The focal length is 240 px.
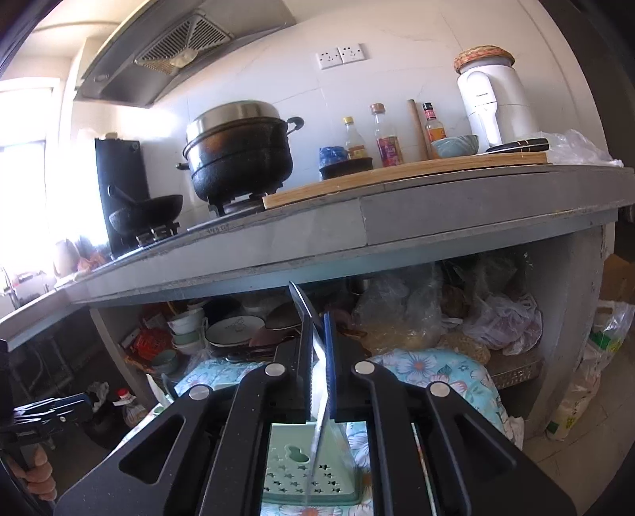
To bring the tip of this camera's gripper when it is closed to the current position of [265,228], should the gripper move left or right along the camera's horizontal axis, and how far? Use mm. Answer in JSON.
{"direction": "left", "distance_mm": 64}

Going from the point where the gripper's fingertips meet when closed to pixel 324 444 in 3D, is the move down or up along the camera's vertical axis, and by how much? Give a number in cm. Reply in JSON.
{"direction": "down", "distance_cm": 10.4}

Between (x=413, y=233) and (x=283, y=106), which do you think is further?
(x=283, y=106)

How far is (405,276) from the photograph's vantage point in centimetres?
51.9

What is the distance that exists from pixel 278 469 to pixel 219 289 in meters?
0.31

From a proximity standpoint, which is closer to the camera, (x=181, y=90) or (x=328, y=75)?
(x=328, y=75)

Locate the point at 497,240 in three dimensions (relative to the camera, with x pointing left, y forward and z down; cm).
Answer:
(-25.6, 27.2, -3.1)

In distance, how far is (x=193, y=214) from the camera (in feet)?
3.29

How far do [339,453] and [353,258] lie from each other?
234 mm

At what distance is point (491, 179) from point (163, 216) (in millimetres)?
855

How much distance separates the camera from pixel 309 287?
30.37 inches

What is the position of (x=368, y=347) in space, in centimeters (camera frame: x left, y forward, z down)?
(-11.4, 48.9, 18.1)

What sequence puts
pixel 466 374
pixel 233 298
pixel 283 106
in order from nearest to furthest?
pixel 466 374 → pixel 283 106 → pixel 233 298

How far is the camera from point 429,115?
24.57 inches

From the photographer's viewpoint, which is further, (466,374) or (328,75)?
(328,75)

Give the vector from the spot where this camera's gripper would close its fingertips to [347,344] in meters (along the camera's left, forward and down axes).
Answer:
(-0.012, -0.034, -0.003)

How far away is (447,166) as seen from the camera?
0.826ft

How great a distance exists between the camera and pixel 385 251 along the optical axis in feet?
0.92

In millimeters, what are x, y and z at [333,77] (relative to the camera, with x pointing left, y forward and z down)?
(-68, 698, -671)

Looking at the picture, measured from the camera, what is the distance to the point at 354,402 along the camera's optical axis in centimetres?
6.6

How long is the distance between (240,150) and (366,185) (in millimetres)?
341

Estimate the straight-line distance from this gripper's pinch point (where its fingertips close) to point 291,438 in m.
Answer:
0.10

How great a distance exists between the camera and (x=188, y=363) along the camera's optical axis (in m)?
0.67

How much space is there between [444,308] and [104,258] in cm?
120.7

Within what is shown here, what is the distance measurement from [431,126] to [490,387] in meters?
0.73

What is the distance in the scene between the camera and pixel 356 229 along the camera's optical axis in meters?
0.28

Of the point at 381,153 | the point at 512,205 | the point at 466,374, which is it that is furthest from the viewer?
the point at 381,153
